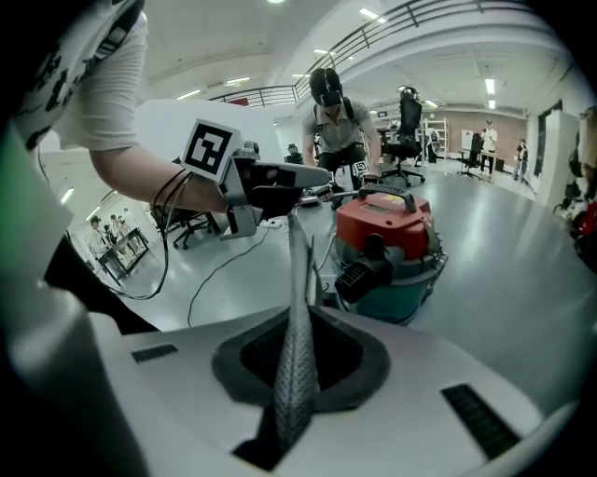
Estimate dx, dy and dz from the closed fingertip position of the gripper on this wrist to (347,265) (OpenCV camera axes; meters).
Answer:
(0.104, 0.012, 0.195)

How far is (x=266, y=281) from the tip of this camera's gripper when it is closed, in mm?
790

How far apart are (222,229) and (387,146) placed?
2401 millimetres

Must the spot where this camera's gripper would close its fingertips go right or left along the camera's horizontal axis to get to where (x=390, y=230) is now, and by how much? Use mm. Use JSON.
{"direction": "right", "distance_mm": 158}

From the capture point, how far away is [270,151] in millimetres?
3951

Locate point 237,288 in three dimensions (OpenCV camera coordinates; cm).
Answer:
(-43.2, 34.0, 82.8)

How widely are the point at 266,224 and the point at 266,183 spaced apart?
1.310 metres

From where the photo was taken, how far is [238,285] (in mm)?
847

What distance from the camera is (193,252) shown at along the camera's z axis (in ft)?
4.516

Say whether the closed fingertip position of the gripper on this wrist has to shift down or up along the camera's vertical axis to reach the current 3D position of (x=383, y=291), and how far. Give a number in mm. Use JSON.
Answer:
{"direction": "down", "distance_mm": 68}

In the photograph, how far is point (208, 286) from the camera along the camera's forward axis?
88.7 centimetres

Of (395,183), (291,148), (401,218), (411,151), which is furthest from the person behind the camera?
(291,148)

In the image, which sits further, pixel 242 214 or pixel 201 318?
pixel 201 318

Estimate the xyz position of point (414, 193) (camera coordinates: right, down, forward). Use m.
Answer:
(1.259, -0.488, 1.321)

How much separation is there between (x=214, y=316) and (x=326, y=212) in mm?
1277

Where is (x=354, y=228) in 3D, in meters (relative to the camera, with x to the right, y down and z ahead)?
(0.102, -0.015, 0.276)

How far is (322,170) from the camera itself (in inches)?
7.21

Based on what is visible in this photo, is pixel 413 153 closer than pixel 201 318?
No

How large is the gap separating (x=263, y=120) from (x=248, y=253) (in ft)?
14.455

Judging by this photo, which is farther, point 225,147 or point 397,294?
point 397,294

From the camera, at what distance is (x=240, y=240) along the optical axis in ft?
4.284

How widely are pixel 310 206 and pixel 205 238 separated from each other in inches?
55.13

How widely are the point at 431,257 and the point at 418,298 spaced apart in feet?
0.447

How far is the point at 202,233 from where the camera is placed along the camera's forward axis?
1.768 m

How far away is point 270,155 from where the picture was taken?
3995 mm

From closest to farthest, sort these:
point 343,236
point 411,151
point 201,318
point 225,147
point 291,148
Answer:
point 225,147 < point 343,236 < point 201,318 < point 411,151 < point 291,148

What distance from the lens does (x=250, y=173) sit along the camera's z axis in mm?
168
